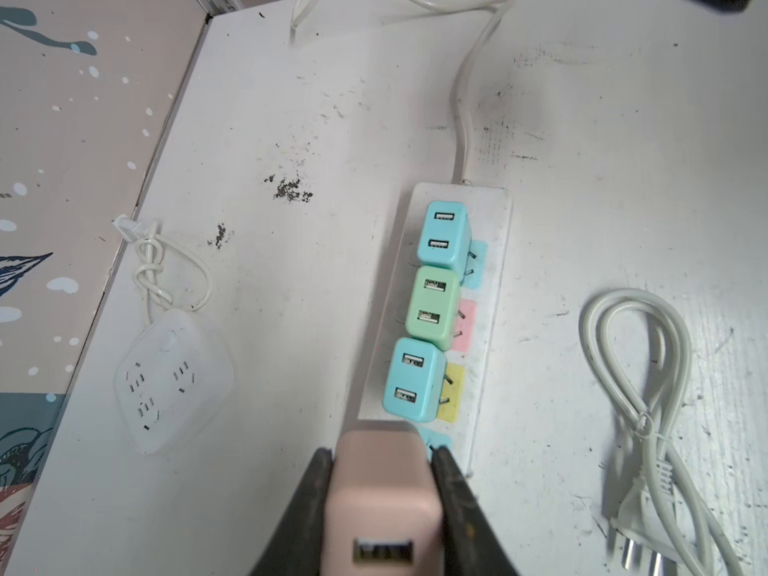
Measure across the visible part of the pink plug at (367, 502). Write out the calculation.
Physical span ≈ 2.3 cm
Edges: (325, 502), (440, 502)
Apparent span = 440 − 325 = 115 px
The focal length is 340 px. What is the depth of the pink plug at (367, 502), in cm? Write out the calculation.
Distance from the camera = focal length × physical span ÷ apparent span = 340 × 2.3 ÷ 115 = 6.8 cm
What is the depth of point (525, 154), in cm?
28.7
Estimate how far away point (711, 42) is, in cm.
26.7
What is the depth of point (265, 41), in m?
0.449
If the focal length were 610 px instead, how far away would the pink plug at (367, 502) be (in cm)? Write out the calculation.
Distance from the camera = focal length × physical span ÷ apparent span = 610 × 2.3 ÷ 115 = 12.2 cm
